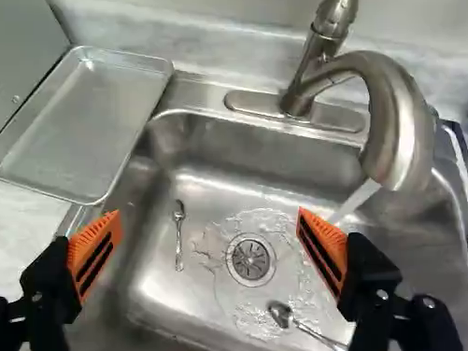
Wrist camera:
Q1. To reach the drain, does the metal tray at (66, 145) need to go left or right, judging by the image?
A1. right

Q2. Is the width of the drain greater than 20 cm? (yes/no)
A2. no

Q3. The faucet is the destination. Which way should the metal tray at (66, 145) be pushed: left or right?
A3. right

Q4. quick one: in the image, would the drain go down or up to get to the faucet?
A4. up

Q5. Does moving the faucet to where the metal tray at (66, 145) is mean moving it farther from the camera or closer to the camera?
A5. farther

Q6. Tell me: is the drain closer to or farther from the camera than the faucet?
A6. farther

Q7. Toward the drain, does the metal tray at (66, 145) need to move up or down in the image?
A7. down

